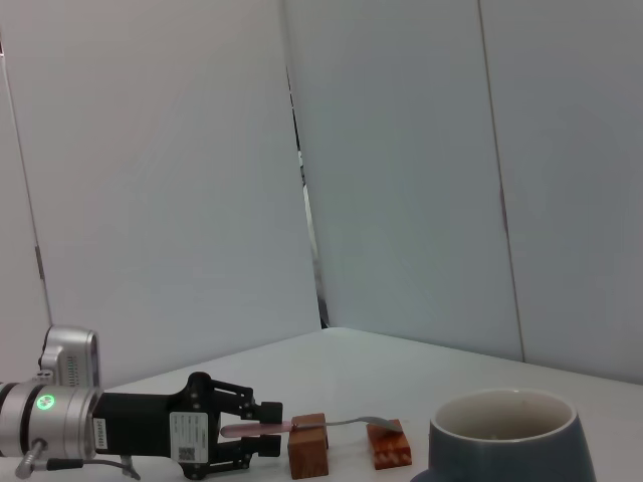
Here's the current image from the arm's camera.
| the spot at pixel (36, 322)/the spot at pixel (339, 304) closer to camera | The spot at pixel (36, 322) |
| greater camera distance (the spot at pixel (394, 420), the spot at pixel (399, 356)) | The spot at pixel (399, 356) |
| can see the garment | False |
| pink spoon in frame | True |
